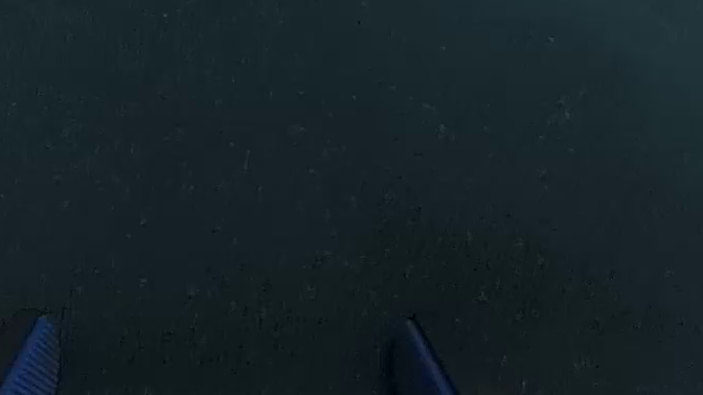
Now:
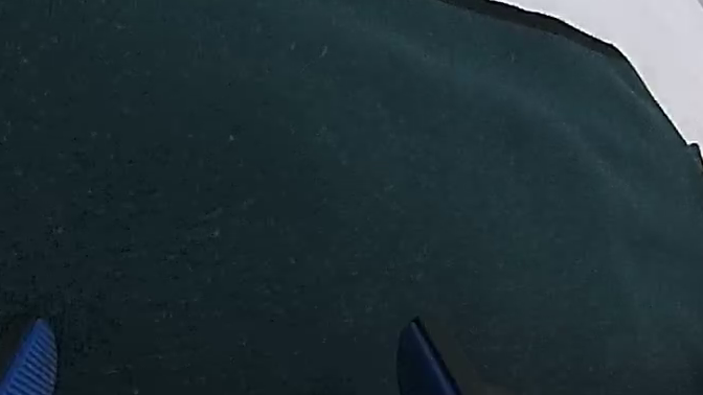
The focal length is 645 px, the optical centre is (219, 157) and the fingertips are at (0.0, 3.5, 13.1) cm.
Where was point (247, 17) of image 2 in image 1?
out of view
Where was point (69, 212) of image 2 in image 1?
[434, 141]
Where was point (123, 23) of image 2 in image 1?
out of view
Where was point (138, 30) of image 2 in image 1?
out of view
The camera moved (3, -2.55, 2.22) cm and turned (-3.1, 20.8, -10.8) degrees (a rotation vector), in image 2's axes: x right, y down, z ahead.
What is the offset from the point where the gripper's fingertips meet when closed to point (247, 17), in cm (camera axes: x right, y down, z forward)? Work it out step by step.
Match in image 1: out of view, so can't triangulate
Estimated depth ≈ 19.0 cm
Right of the camera = (x - centre x) * depth / focal length = (247 - 219) * 19.0 / 645 = 0.8 cm
Down from the camera = (y - centre y) * depth / focal length = (17 - 157) * 19.0 / 645 = -4.1 cm
Offset = (right, down, depth) - fingertips = (0.8, -4.1, 19.0) - (0.0, 3.5, 13.1) = (0.8, -7.6, 5.9) cm
Between the fingers? no
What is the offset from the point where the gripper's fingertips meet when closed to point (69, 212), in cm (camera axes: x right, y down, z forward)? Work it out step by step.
Match in image 1: (434, 141)
Lens distortion: too large to triangulate
Estimated depth ≈ 13.4 cm
Right of the camera = (x - centre x) * depth / focal length = (69 - 219) * 13.4 / 645 = -3.1 cm
Down from the camera = (y - centre y) * depth / focal length = (212 - 157) * 13.4 / 645 = 1.1 cm
Offset = (right, down, depth) - fingertips = (-3.1, 1.1, 13.4) - (0.0, 3.5, 13.1) = (-3.1, -2.4, 0.3) cm
Between the fingers? no
